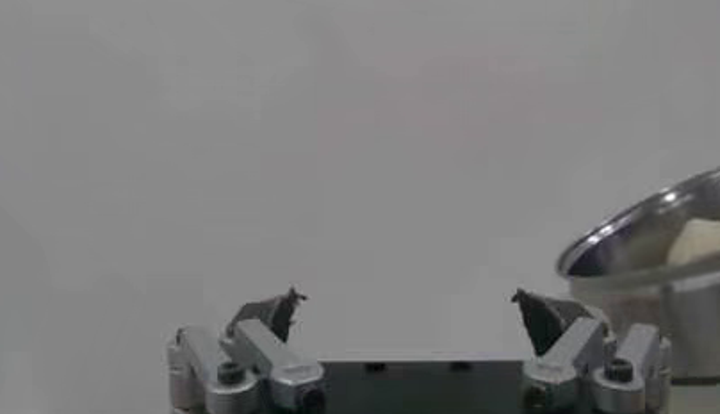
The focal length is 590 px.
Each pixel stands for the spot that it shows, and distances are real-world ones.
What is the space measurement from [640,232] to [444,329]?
0.865 feet

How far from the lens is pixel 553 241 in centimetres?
68.6

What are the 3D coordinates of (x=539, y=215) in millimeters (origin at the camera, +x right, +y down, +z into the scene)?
(211, 9, 684)

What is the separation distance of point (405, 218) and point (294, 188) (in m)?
0.14

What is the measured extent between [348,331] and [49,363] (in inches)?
14.30

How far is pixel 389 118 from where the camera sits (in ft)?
2.26

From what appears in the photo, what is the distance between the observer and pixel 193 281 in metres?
0.71

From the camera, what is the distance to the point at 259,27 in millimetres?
686

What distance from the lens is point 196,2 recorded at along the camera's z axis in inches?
27.01

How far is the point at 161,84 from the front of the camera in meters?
0.69

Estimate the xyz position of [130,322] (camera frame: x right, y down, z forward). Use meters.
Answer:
(-0.273, 0.136, 0.717)

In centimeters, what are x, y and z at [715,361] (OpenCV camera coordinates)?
(20.6, 8.9, 33.7)

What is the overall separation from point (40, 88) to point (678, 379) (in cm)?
71.7

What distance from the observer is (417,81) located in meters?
0.68

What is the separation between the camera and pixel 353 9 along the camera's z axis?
0.68 metres

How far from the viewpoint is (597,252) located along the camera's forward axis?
0.51m

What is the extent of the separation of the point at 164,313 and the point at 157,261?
0.06 meters

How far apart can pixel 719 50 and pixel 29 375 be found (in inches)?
34.84
